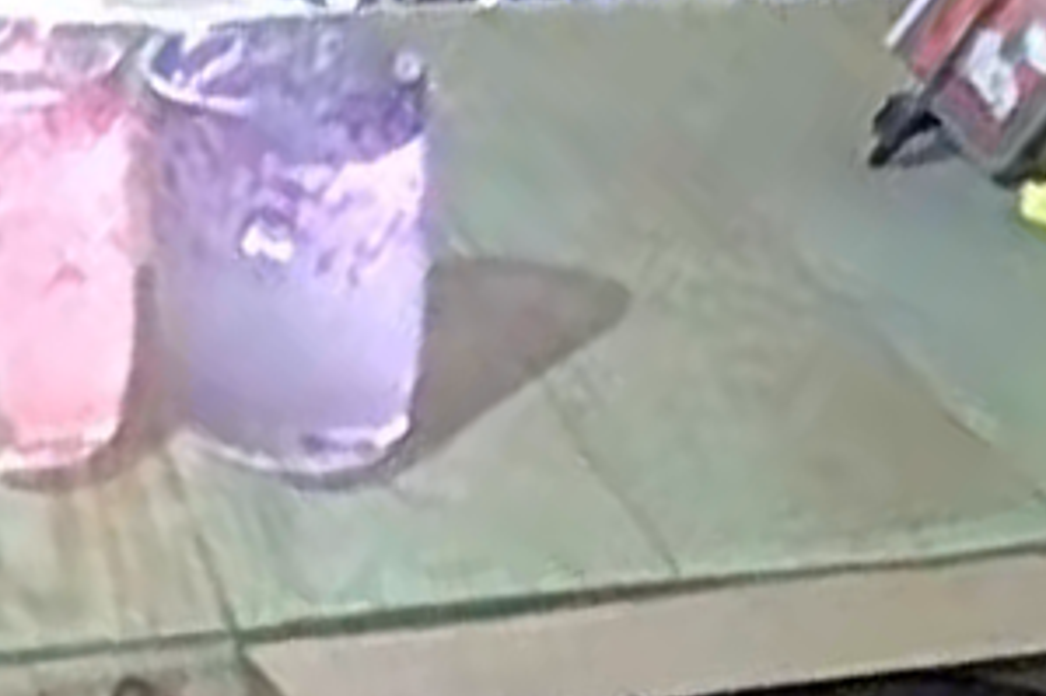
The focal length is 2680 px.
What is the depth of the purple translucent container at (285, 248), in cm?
77.3
